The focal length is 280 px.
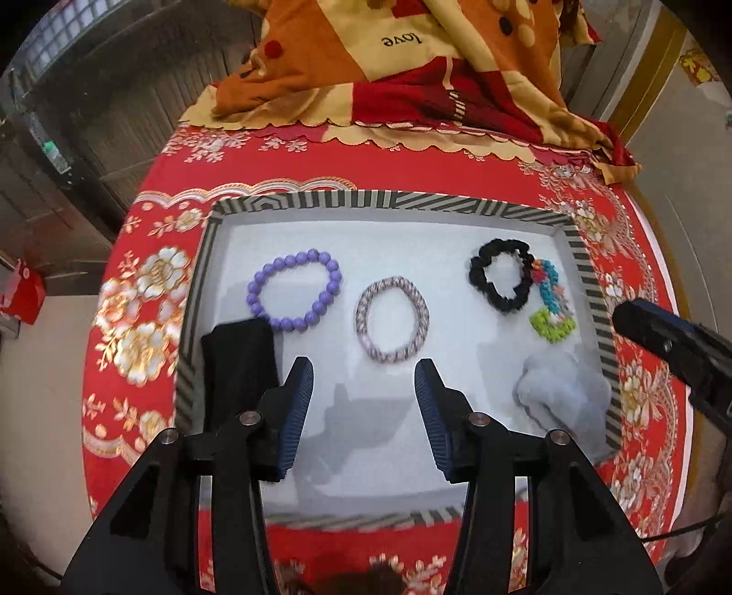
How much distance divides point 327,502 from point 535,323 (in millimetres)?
210

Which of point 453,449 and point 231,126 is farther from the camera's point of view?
point 231,126

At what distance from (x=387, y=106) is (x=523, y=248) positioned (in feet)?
0.753

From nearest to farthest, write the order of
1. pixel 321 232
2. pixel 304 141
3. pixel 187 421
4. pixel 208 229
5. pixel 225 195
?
pixel 187 421 < pixel 208 229 < pixel 321 232 < pixel 225 195 < pixel 304 141

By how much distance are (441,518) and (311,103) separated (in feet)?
1.357

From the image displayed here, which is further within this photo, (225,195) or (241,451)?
(225,195)

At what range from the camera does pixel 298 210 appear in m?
0.219

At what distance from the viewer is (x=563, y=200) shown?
0.895 ft

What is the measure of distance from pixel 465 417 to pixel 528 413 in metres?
0.149

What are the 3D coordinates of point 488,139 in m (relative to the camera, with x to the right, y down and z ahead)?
(0.165, -0.209, 0.299)

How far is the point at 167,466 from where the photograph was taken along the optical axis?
53 millimetres

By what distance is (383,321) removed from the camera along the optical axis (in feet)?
0.668

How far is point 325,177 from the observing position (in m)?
0.260

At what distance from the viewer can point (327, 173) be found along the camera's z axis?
0.263 metres

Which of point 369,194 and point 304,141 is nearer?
point 369,194

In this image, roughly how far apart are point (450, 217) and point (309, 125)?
204mm

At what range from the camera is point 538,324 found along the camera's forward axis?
0.659ft

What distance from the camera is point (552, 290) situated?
0.216 metres

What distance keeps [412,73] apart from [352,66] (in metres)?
0.084

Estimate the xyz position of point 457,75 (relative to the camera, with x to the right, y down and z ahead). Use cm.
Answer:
(13.8, -32.7, 29.8)

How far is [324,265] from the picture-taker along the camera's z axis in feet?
0.712

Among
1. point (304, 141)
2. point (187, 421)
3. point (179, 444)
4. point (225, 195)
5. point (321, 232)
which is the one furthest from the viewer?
point (304, 141)

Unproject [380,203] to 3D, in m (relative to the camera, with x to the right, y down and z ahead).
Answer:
(0.015, -0.076, 0.216)
